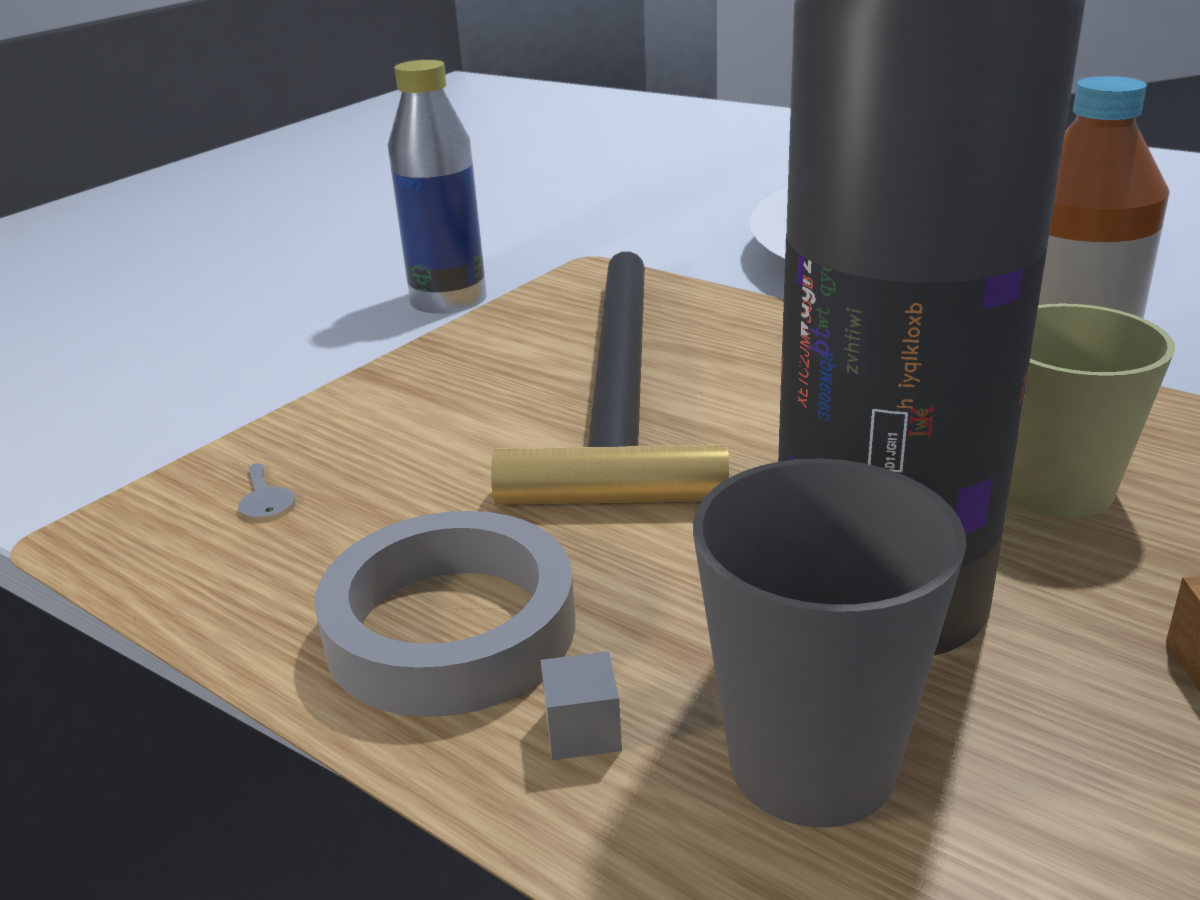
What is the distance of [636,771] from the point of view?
39.8 centimetres

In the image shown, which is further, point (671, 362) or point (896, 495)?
point (671, 362)

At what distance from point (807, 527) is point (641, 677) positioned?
0.315 ft

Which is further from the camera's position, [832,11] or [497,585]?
[497,585]

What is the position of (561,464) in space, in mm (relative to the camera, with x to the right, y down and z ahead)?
(-18, 7, 532)

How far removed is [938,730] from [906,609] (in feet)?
0.369

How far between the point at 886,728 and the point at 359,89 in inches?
43.40

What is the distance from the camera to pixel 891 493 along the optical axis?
0.372 metres

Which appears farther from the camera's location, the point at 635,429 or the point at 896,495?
the point at 635,429

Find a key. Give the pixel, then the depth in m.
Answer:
(265, 499), 0.558 m

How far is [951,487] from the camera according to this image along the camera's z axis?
402 mm

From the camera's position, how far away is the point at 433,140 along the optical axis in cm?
70.1

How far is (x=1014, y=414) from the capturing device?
1.327 feet

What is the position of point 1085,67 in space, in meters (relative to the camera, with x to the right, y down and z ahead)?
(1.614, -1.271, 3.812)

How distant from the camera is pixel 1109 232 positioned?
539mm

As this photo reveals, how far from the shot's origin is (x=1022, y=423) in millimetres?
502

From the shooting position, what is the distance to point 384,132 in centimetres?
116.1

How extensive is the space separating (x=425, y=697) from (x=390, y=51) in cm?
104.4
